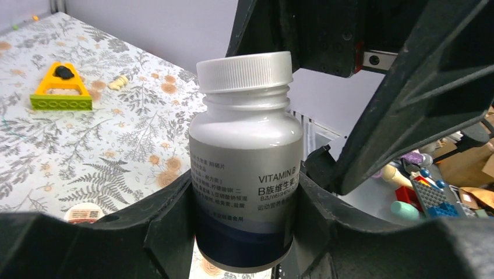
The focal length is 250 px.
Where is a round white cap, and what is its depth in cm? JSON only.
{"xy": [251, 72], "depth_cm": 8.6}
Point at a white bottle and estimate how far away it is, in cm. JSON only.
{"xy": [246, 135], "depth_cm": 9.2}
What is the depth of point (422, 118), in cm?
10.6
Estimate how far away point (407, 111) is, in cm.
9.0
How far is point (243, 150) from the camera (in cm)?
9.1
